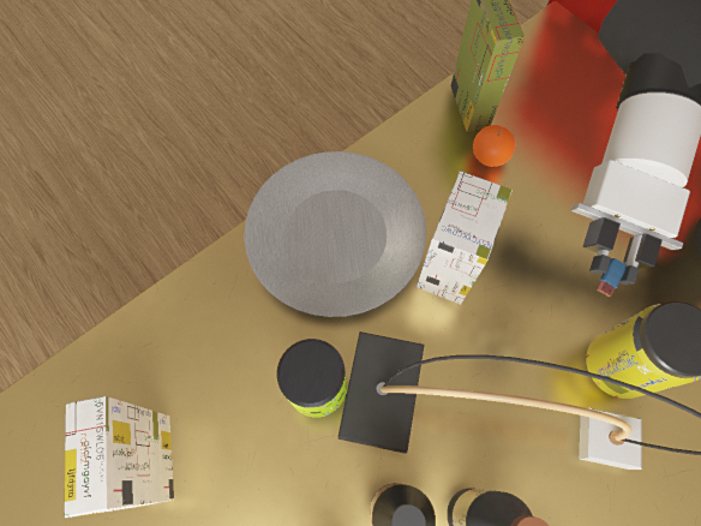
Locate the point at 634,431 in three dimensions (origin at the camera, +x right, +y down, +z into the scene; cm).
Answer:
(33.1, 19.6, 62.0)

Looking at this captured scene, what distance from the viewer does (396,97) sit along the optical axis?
1643mm

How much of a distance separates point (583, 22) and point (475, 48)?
1.032 feet

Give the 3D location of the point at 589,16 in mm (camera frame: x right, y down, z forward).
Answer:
(396, -409, 874)

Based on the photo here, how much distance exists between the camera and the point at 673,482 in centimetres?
62.9

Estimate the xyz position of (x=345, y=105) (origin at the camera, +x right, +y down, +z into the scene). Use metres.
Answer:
(-0.017, -0.487, 1.635)

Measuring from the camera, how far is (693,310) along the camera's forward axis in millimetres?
551

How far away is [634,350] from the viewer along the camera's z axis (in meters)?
0.559

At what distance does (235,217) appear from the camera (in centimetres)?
149.6

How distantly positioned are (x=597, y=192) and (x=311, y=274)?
0.379 m

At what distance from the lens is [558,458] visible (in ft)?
2.099

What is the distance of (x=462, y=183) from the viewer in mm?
598

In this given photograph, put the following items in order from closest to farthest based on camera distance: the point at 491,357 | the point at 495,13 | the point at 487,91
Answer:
the point at 491,357 < the point at 495,13 < the point at 487,91

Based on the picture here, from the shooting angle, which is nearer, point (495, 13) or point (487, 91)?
point (495, 13)

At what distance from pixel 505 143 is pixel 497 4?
0.180m

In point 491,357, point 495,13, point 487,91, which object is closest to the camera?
point 491,357

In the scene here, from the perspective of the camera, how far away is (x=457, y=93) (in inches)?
32.10

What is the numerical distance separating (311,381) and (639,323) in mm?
353

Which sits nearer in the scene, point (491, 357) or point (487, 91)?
point (491, 357)

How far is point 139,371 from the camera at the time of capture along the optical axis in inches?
26.89

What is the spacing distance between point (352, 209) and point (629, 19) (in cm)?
40.2

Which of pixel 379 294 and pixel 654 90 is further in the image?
pixel 379 294

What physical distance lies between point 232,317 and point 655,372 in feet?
1.640
